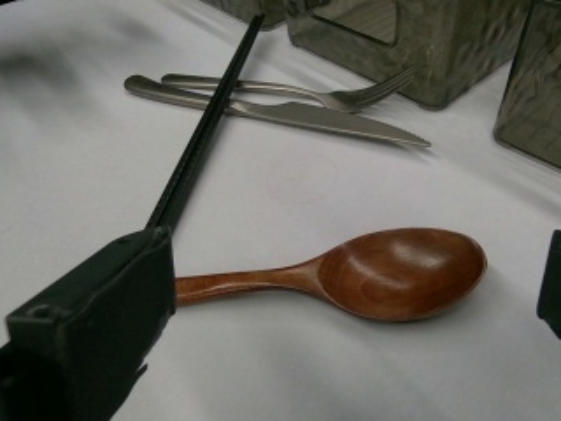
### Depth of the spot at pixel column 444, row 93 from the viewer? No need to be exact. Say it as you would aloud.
twenty-two centimetres

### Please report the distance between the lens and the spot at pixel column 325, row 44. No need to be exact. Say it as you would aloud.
twenty-seven centimetres

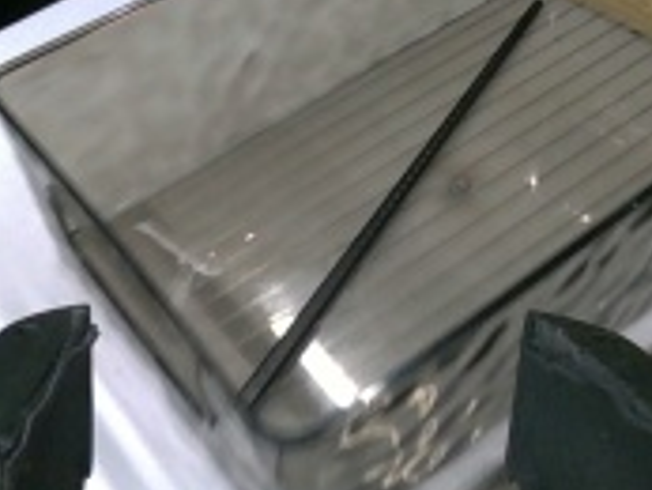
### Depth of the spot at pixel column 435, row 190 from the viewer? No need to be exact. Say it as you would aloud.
thirty centimetres

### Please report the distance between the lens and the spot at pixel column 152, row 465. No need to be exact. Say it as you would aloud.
twenty-four centimetres

